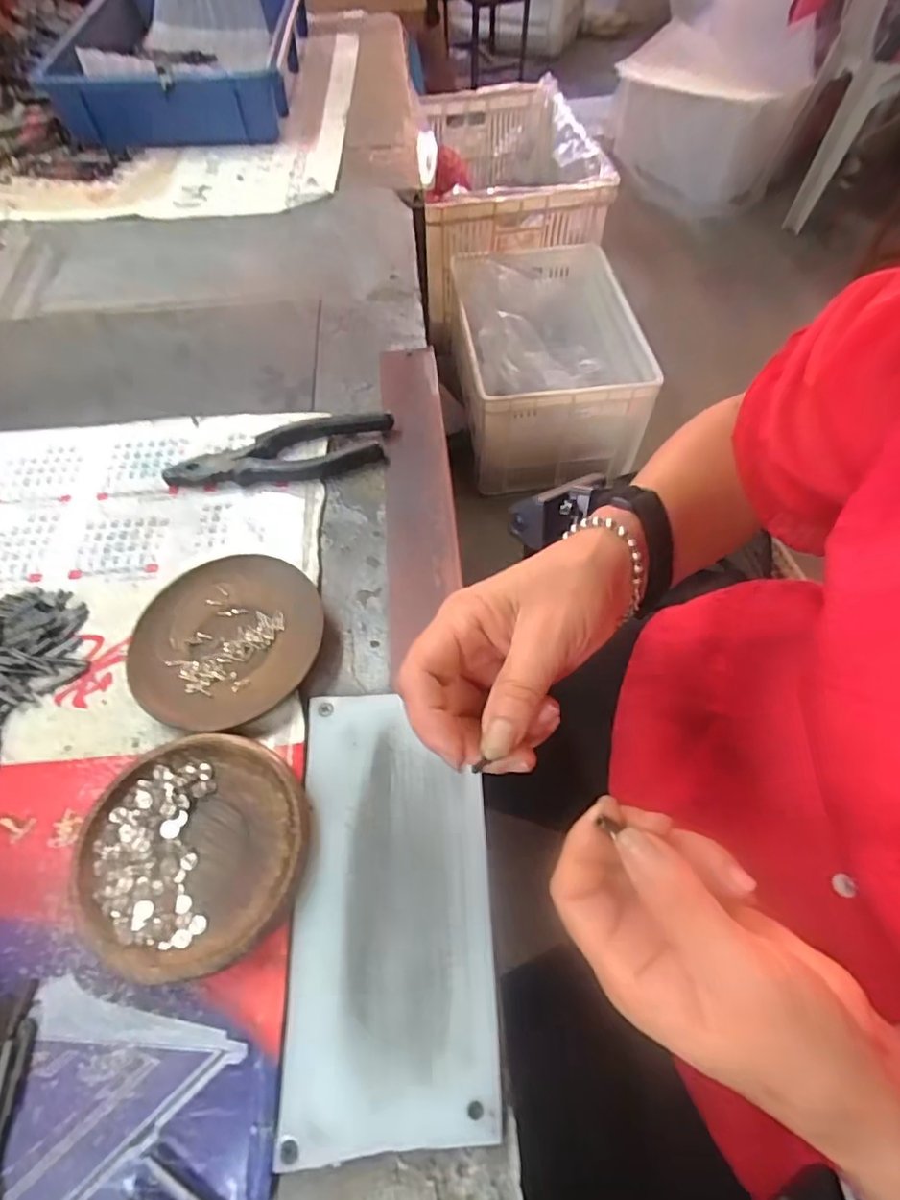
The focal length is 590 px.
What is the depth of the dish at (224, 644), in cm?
36.1
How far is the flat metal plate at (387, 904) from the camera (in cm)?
28.8
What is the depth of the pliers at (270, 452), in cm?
43.9
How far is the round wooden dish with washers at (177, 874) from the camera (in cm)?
29.7
